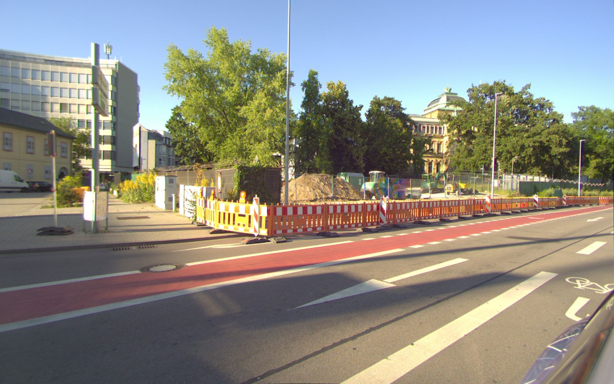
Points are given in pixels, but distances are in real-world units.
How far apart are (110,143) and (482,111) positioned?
261 ft

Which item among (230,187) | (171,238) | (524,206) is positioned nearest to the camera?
(171,238)

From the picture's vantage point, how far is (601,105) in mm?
79446

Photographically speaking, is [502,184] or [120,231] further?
[502,184]

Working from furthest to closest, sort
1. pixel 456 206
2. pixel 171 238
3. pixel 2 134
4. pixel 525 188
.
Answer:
pixel 2 134 > pixel 525 188 > pixel 456 206 > pixel 171 238

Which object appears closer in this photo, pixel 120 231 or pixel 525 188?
pixel 120 231

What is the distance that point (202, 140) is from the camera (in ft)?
156

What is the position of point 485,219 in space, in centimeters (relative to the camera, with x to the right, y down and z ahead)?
(974, 158, 1694)

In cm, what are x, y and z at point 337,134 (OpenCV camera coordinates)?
(563, -829, 5110)

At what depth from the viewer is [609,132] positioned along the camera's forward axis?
69.9m

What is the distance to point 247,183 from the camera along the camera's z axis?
51.6ft

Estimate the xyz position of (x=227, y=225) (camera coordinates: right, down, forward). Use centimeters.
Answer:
(-250, 118, 1052)

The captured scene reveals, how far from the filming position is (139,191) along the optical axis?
24.3m

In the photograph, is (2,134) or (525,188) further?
(2,134)

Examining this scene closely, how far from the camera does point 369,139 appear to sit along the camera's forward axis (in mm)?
52555

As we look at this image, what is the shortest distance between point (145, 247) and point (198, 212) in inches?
151

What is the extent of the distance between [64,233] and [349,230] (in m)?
9.32

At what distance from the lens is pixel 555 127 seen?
57.9 metres

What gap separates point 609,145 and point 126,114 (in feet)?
359

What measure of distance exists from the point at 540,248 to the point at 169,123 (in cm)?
5096

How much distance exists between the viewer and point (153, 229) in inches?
421

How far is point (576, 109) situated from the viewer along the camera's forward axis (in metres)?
78.7

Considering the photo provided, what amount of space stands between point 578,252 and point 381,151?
44314 mm
